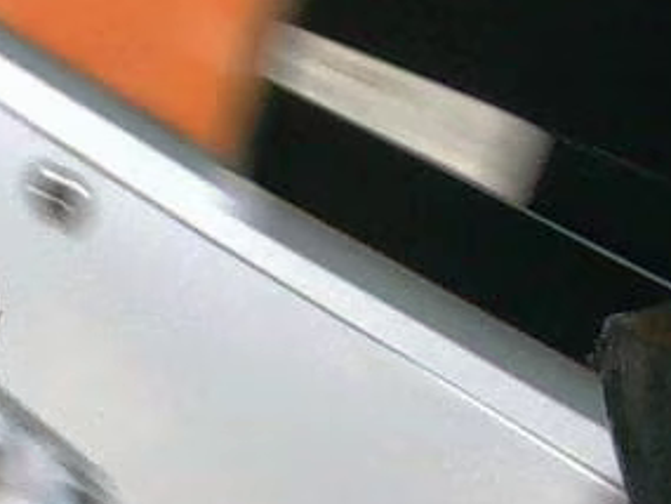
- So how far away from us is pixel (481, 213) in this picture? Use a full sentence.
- The camera sees pixel (481, 213) at a depth of 24.5 centimetres.
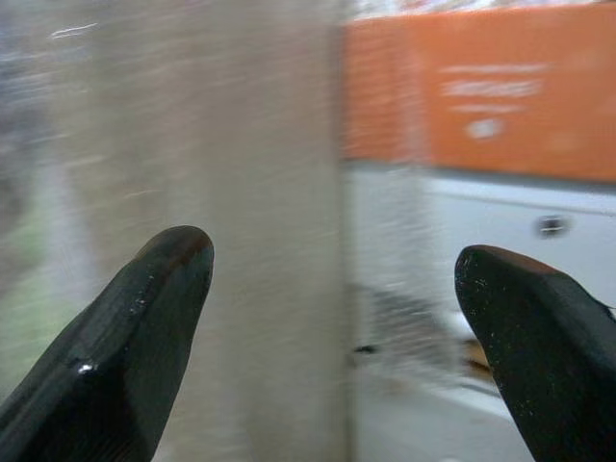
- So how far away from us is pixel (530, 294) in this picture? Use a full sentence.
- The camera sees pixel (530, 294) at a depth of 7.0 centimetres.
